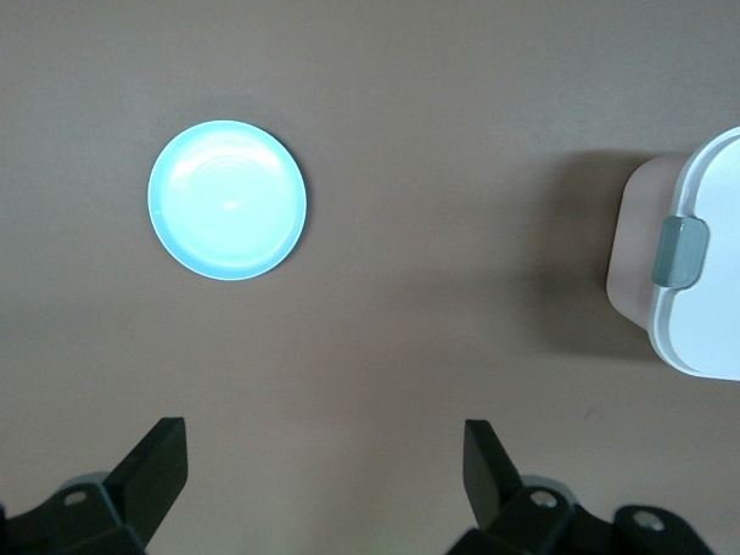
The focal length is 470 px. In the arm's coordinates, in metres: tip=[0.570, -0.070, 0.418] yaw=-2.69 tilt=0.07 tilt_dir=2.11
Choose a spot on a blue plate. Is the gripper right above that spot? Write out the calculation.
Blue plate: at (226, 196)
Spot straight below the gripper: (344, 264)
Gap right in the image ≈ -0.137 m
Gap up in the image ≈ 0.086 m
Image right, in the arm's axes = (cos(yaw), sin(yaw)) = (cos(-2.69), sin(-2.69)) = (-0.900, -0.436)
Image up, in the arm's axes = (-sin(yaw), cos(yaw)) = (0.436, -0.900)
Move = gap right × image right + gap up × image up = -0.137 × (-0.900, -0.436) + 0.086 × (0.436, -0.900) = (0.161, -0.018) m
Target = tip + move = (0.570, -0.070) + (0.161, -0.018) = (0.731, -0.088) m
Distance to move = √(0.161² + (-0.018)²) = 0.162 m
Lined up (within 0.02 m)? 0.162 ≥ 0.02, so no
